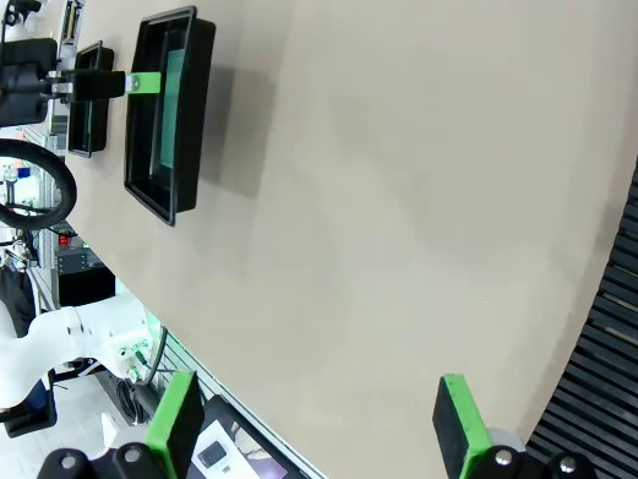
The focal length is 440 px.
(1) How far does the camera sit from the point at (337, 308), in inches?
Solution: 13.2
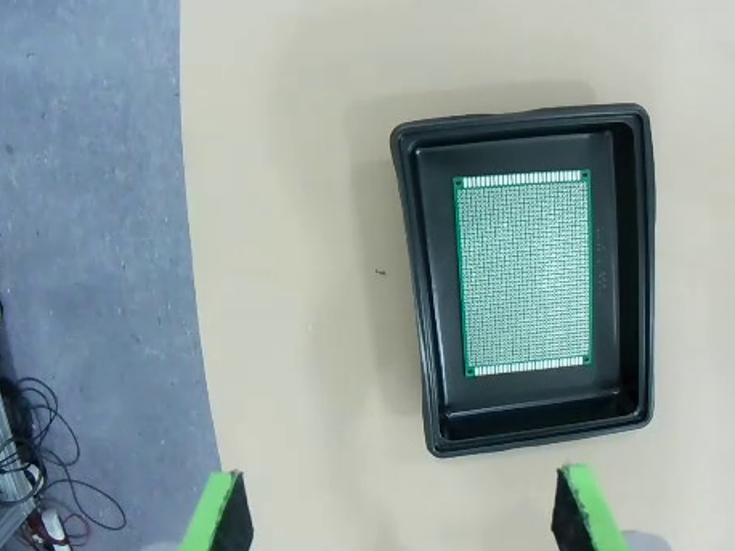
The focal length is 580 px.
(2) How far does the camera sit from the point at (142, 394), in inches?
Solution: 52.3
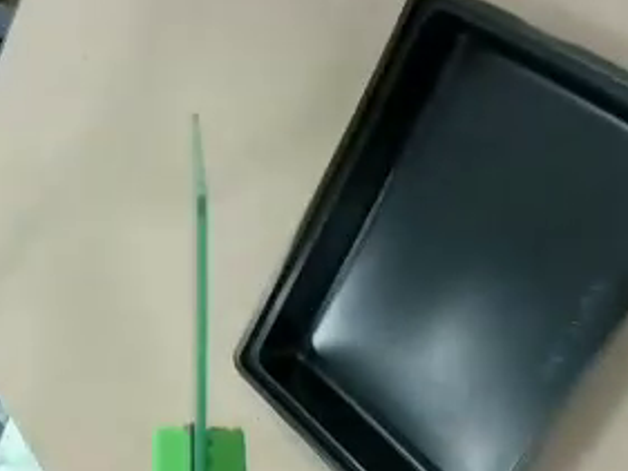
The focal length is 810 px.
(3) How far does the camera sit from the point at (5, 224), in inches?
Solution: 22.0
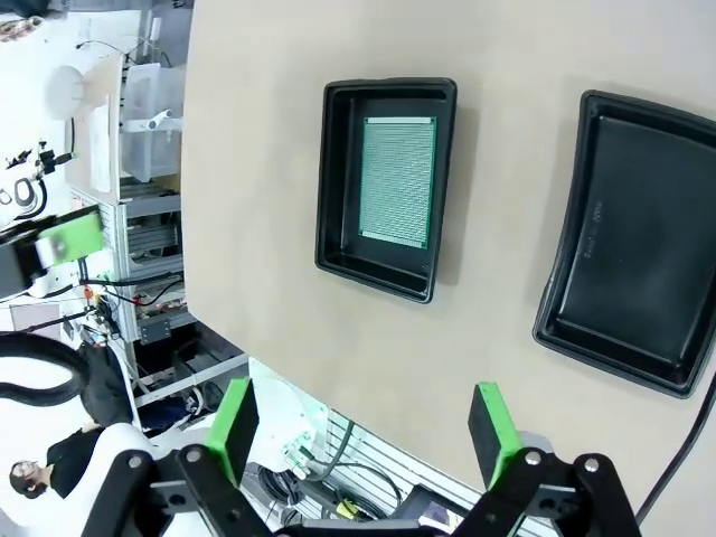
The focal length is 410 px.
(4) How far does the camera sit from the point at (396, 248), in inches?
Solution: 15.1
